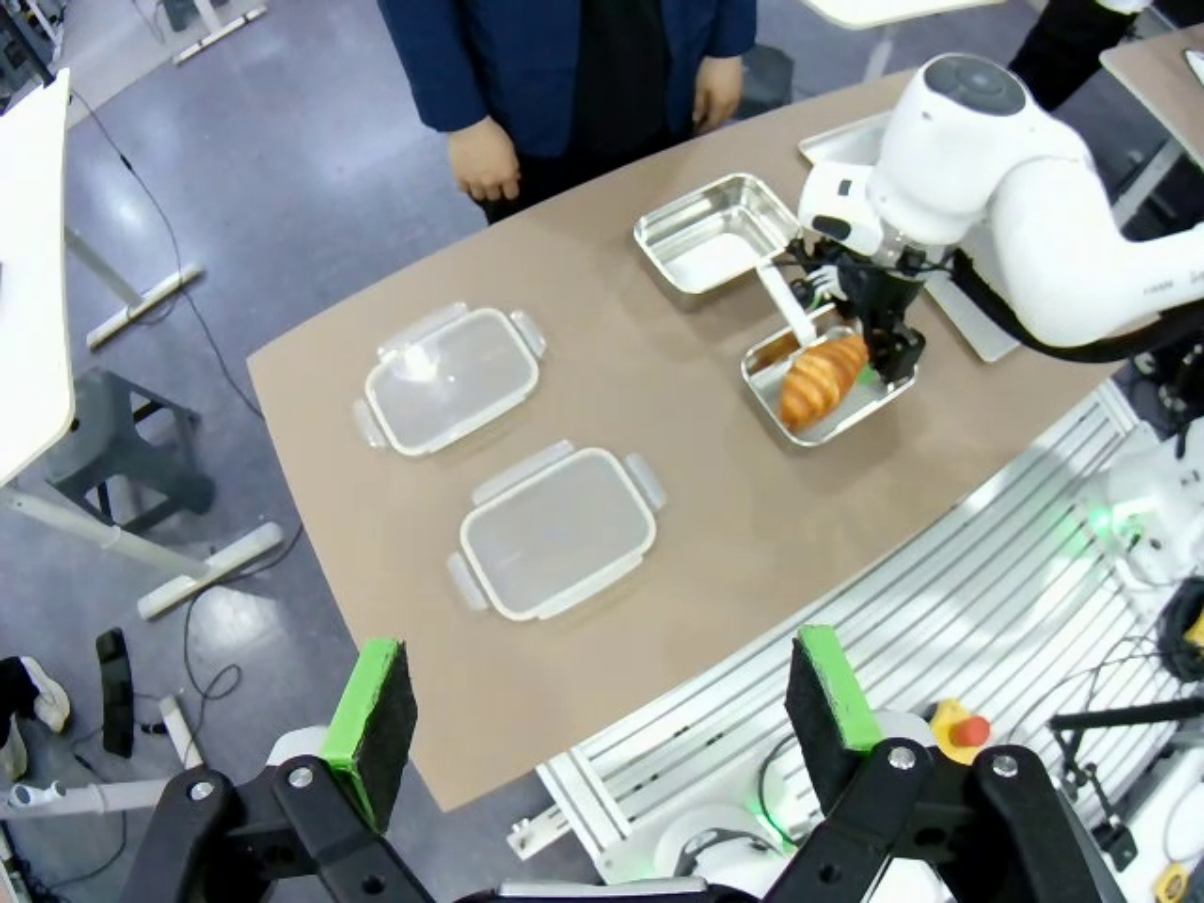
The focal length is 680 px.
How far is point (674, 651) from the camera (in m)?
0.664
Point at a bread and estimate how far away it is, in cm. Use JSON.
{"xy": [821, 377], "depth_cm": 62.5}
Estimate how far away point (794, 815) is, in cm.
71.6
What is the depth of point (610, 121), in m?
0.853
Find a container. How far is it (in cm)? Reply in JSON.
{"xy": [561, 525], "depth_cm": 71.0}
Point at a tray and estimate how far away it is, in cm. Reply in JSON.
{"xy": [766, 362], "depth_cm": 74.3}
